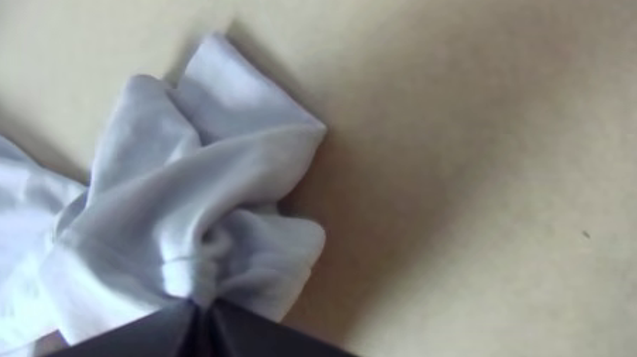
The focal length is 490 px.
How far does pixel (394, 203) lie from the point of view of this shot?
Answer: about 20.1 centimeters
Which is closer to the camera if you compare pixel (620, 226) and pixel (113, 41)?
Answer: pixel (620, 226)
Using depth, how far is pixel (102, 105) from pixel (447, 162)?
Answer: about 20.8 centimeters
Estimate depth: pixel (206, 14).
Answer: about 23.9 centimeters
What's the camera's distance to pixel (520, 352)?
Answer: about 17.7 centimeters
Estimate how far from the lens pixel (447, 162) is.
Answer: about 19.0 centimeters
